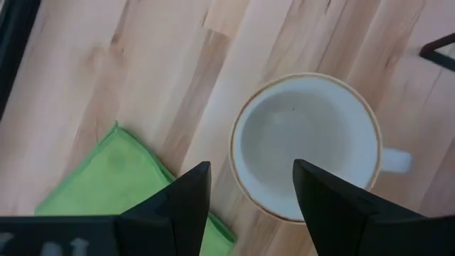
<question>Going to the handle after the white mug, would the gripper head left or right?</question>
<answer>Right.</answer>
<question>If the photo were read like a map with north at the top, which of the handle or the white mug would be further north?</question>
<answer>The white mug.</answer>
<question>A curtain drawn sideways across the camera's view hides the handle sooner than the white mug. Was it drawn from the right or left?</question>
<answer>Right.</answer>
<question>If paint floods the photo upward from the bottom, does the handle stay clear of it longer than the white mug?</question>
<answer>No.</answer>
